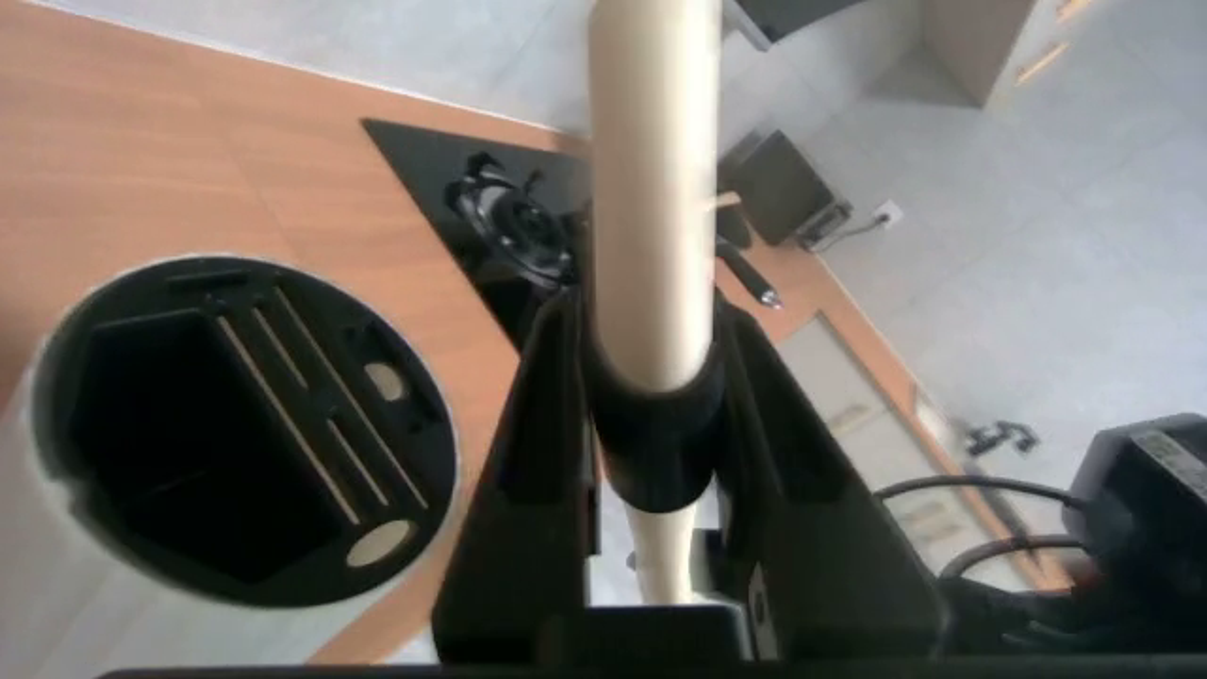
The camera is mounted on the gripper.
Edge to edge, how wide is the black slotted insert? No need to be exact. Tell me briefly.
Around 0.13 metres, I'd say.
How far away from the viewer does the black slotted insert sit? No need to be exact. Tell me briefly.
About 0.20 metres from the camera.
